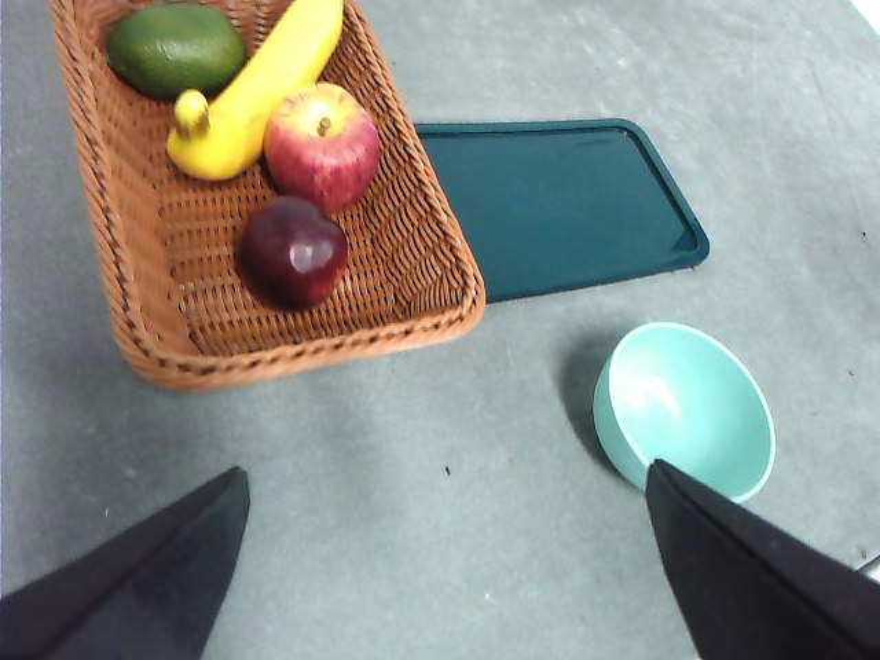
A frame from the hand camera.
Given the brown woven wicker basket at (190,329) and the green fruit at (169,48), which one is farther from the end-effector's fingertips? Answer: The green fruit
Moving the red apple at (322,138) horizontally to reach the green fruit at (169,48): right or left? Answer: Left
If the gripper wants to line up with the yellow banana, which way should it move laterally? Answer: Left
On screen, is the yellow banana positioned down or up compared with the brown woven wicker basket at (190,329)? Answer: Up
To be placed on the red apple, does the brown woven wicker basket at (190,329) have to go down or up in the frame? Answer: Up
